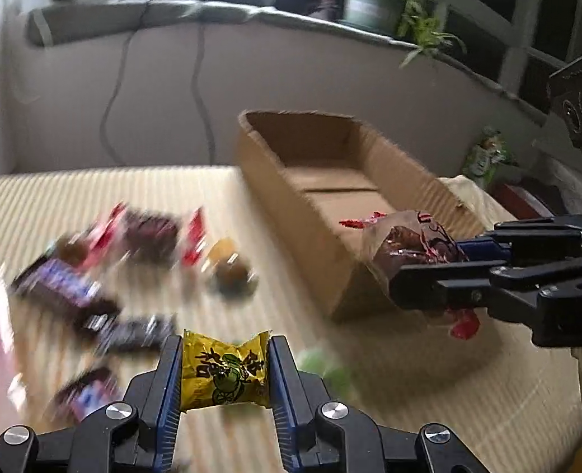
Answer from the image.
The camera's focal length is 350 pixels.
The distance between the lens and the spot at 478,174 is 91.7 cm.
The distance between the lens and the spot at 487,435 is 18.6 cm.
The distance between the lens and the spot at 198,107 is 62.3 cm.
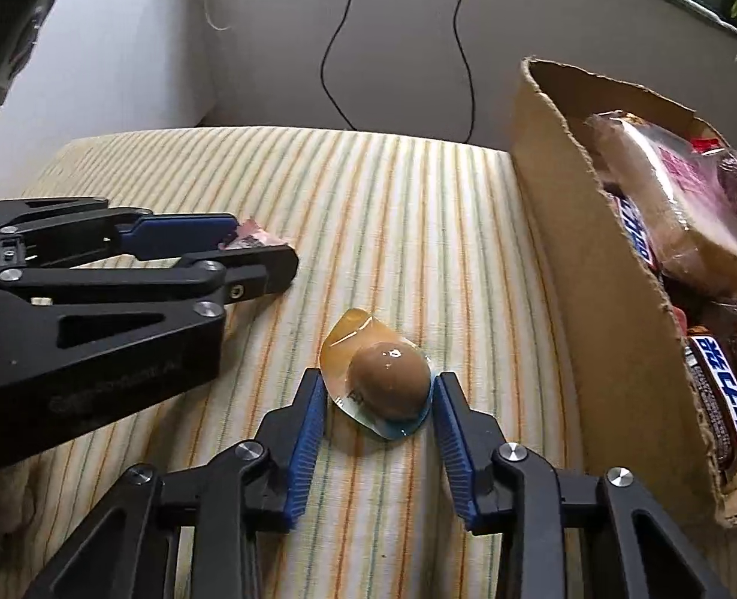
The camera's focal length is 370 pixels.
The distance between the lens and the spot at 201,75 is 45.4 cm.
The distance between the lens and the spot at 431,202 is 18.5 cm.
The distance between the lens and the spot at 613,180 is 17.6 cm.
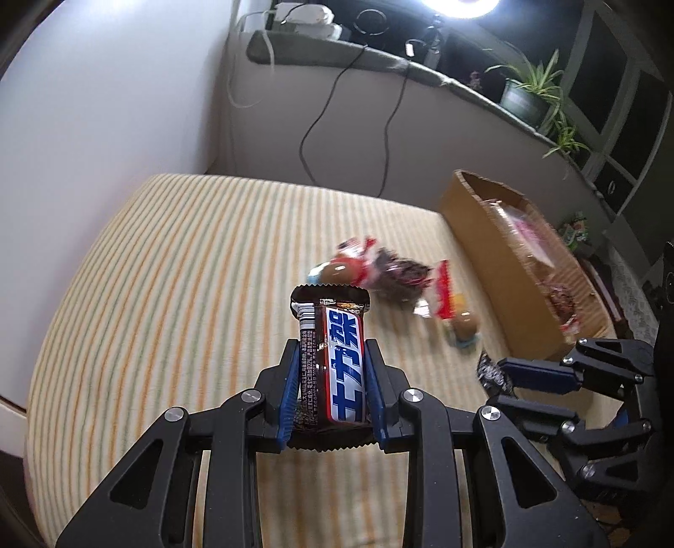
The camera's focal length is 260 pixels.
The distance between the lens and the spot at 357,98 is 44.5 cm.
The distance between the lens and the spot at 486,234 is 23.6 cm.
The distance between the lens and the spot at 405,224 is 28.1 cm.
